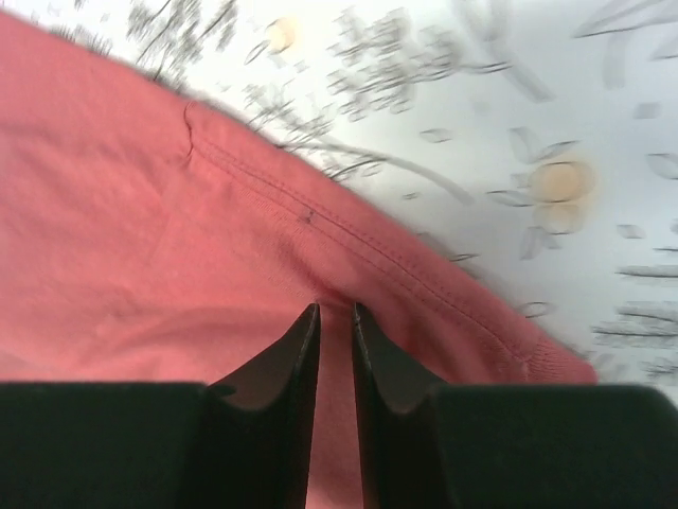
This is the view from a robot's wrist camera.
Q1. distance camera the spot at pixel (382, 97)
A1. 123 millimeters

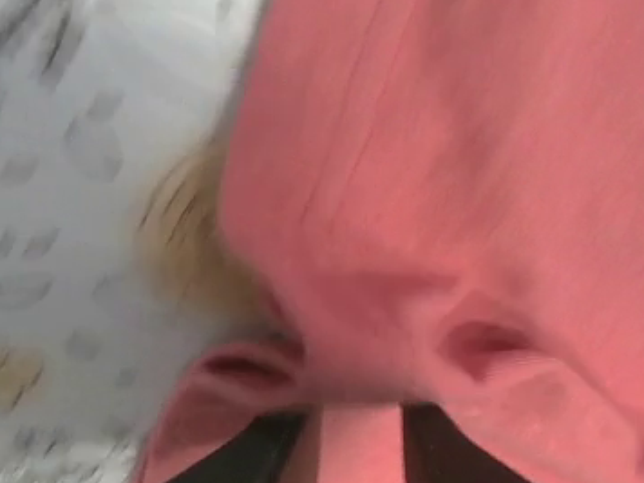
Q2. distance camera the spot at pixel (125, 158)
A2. 112 millimeters

